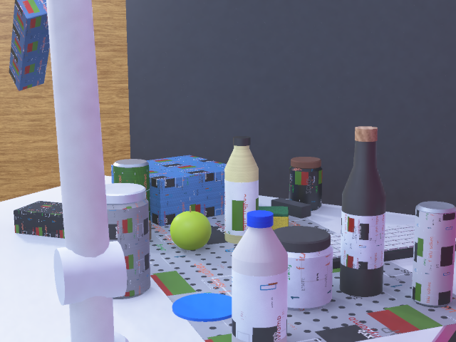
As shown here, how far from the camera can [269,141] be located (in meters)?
1.72

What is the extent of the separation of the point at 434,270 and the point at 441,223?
0.06 meters

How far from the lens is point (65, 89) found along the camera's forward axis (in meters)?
0.72

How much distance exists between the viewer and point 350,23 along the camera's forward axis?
5.126 feet

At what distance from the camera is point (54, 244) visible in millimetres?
1244

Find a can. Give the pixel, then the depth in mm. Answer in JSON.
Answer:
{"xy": [434, 254], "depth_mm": 935}

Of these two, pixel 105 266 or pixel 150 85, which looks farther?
pixel 150 85

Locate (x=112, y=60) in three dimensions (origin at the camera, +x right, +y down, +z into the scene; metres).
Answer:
(-0.542, -0.518, 3.365)

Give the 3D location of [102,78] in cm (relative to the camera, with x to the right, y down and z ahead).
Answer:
(-58.6, -43.6, 337.1)

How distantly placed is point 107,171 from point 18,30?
2434mm

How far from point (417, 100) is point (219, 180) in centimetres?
45.8

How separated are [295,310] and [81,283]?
13.02 inches

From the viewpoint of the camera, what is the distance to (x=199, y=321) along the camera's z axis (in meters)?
0.91

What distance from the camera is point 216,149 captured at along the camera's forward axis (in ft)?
5.89

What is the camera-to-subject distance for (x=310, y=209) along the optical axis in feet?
4.65

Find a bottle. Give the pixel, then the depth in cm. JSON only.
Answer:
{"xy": [259, 283], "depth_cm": 79.8}

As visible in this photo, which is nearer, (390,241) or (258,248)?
(258,248)

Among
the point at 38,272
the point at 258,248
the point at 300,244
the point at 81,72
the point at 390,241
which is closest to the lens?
the point at 81,72

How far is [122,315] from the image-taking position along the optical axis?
0.93m
